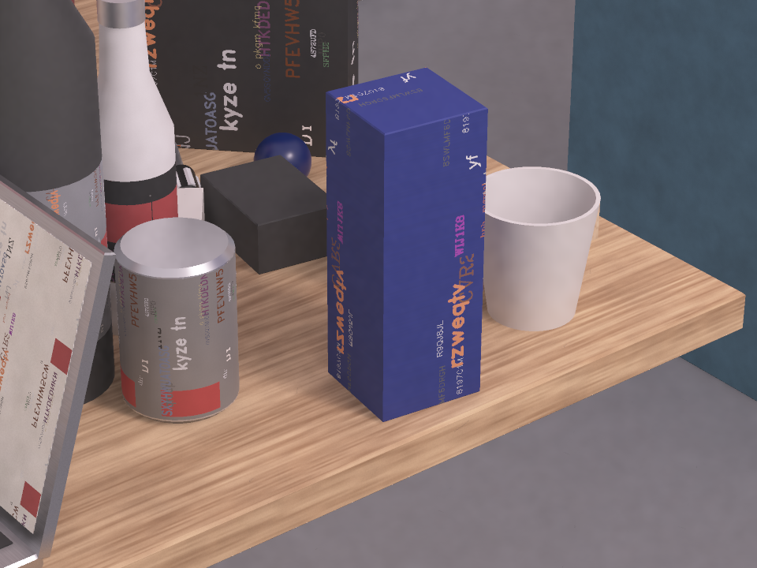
Measured point to point, the spot at 743,517 and the can at 177,319 are 1.54 m apart.
The spot at 192,339 has a depth from the camera of 1.44 m.
The distance from the box at 405,241 to the spot at 443,234 is 0.03 m.
The camera sees the spot at 164,184 at a depth of 1.52 m.
Comparing how far the spot at 652,475 and the can at 177,319 are from the camera, the nearer is the can at 177,319.
The estimated depth of the spot at 443,234 from the camera is 1.43 m.
